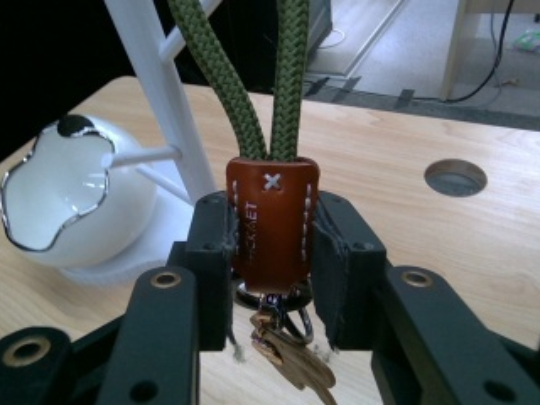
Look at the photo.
The keychain at (272, 221) is how far from the camera?
=> 8.6 centimeters
Judge whether pixel (515, 100) lies more than 60 centimeters away from the camera.
=> yep
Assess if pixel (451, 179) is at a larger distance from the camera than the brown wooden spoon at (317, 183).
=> not in frame
Could you check which is nearer to the camera, the brass-coloured key at (294, 356) or pixel (507, 334)?
=> the brass-coloured key at (294, 356)
